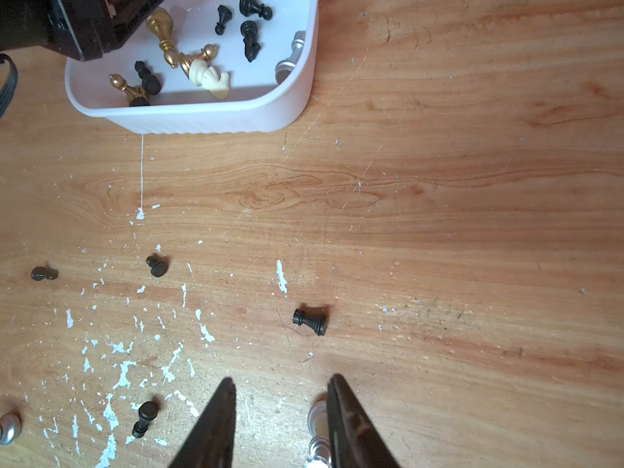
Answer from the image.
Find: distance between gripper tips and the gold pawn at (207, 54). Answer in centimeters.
Roughly 31.2 centimeters.
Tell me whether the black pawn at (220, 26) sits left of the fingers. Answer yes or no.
yes
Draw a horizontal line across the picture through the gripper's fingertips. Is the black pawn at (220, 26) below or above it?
The black pawn at (220, 26) appears above the gripper's fingertips in the picture.
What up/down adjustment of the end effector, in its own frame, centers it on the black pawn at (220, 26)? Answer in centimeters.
The gripper should go 14.6 centimeters up.
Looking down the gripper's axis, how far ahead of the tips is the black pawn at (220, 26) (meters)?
Around 0.295 meters forward.
